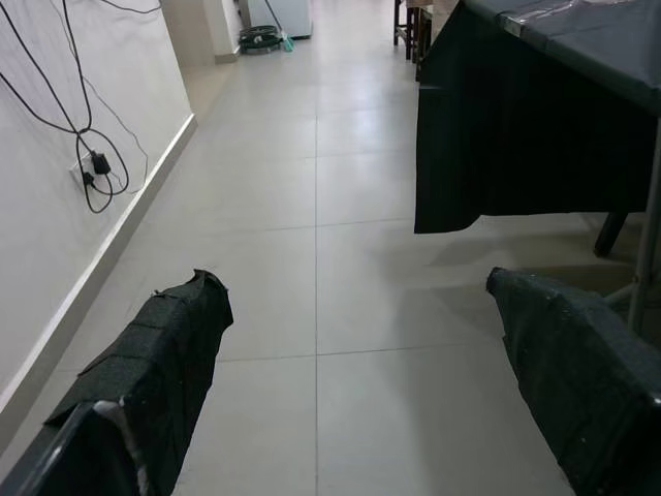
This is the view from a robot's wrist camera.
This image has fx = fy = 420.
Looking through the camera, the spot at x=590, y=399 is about 7cm away.
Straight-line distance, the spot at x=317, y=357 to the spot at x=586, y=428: 101cm.
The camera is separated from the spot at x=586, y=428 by 7cm.
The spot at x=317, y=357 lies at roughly 105cm from the camera.
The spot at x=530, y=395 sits 9cm from the camera.
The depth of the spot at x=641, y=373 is 6cm.
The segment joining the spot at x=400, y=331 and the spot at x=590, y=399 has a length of 104cm.
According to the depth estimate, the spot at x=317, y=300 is 119cm from the camera.
